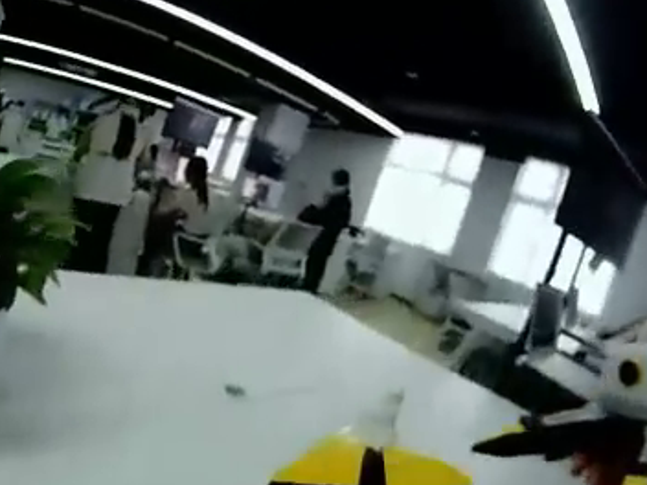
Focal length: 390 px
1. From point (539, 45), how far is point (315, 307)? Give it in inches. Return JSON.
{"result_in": 111.2}
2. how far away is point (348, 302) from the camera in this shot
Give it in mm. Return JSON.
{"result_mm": 4578}
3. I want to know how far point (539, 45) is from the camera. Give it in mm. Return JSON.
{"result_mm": 2534}
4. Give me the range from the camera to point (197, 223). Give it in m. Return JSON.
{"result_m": 2.954}
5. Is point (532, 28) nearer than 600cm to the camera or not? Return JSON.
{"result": true}
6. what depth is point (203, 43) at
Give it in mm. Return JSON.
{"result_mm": 4646}
